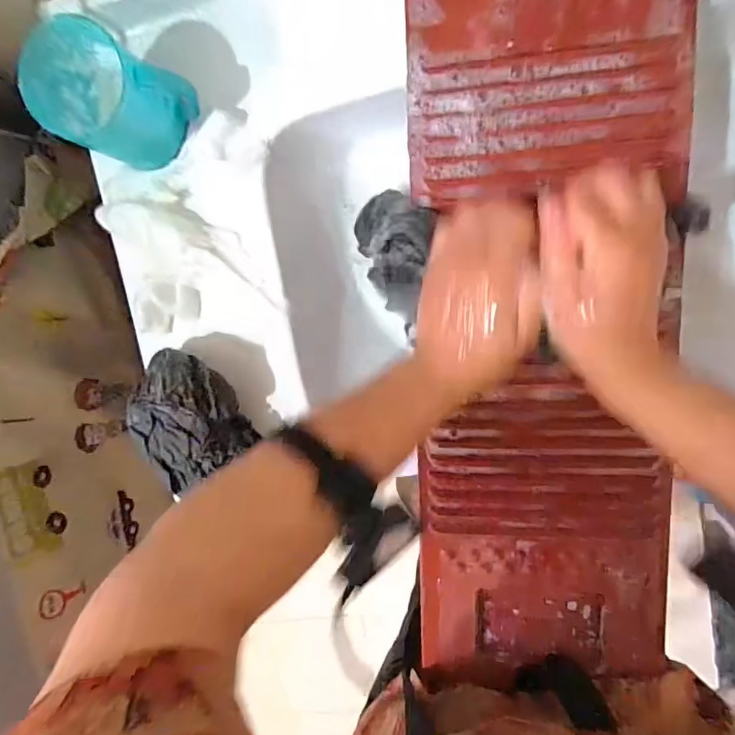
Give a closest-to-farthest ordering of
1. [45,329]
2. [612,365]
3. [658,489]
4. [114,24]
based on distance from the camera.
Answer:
[612,365] < [658,489] < [114,24] < [45,329]

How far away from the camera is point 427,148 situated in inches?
15.38

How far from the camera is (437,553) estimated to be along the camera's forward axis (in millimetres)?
414

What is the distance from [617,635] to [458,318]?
0.30m

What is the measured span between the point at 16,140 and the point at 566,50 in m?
0.51

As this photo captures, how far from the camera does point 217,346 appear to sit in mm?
477

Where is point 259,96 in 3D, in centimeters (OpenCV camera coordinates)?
(-9.2, -23.5, 45.6)

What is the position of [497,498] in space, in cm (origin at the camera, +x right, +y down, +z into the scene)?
(11.0, 11.2, 40.2)

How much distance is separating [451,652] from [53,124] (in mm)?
537

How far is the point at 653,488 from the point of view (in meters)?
0.37

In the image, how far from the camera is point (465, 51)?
1.251 feet

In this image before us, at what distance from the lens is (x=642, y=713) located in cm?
37.1

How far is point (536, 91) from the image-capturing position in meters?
0.37

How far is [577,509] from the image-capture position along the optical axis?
386 millimetres

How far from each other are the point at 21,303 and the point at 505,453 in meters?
0.47

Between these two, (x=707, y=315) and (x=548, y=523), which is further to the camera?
(x=707, y=315)

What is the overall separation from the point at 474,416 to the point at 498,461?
0.139ft

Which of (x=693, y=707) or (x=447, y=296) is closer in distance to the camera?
(x=447, y=296)

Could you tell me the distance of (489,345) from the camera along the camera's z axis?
321mm

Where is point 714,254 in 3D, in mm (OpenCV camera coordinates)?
(337, -107, 469)

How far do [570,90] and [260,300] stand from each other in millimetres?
298

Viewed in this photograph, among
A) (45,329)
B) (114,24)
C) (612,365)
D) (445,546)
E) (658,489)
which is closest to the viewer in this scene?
(612,365)

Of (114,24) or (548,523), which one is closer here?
(548,523)
